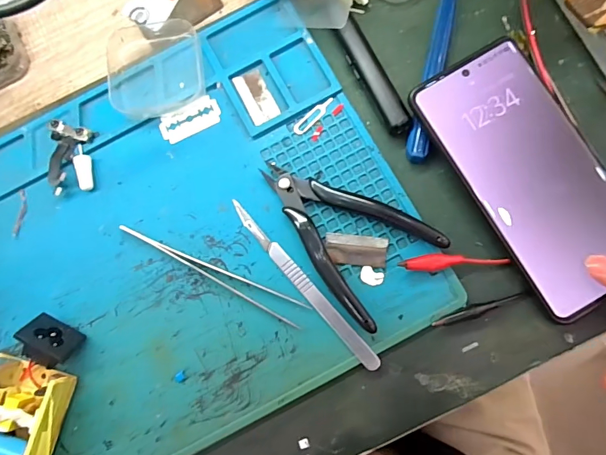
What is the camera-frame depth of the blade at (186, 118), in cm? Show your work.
Opposite edges: (161, 134), (219, 105)
Real size across the line of sight ≈ 4.5 cm
Size in pixels = sqrt((219 - 161)^2 + (134 - 105)^2) = 65 px
Focal length ≈ 420 px
Distance = focal length * real size / size in pixels = 420 * 4.5 / 65 = 29.1 cm
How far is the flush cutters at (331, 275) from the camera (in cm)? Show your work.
Opposite edges: (261, 171), (450, 243)
Real size across the line of sight ≈ 12.5 cm
Size in pixels = sqrt((450 - 261)^2 + (243 - 171)^2) = 202 px
Distance = focal length * real size / size in pixels = 420 * 12.5 / 202 = 26.0 cm
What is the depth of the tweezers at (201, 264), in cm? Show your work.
Opposite edges: (118, 226), (310, 309)
Real size across the line of sight ≈ 13.2 cm
Size in pixels = sqrt((310 - 118)^2 + (309 - 226)^2) = 209 px
Distance = focal length * real size / size in pixels = 420 * 13.2 / 209 = 26.5 cm
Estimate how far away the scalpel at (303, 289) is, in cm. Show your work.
Opposite edges: (232, 202), (378, 369)
Real size across the line of sight ≈ 13.8 cm
Size in pixels = sqrt((378 - 232)^2 + (369 - 202)^2) = 222 px
Distance = focal length * real size / size in pixels = 420 * 13.8 / 222 = 26.1 cm
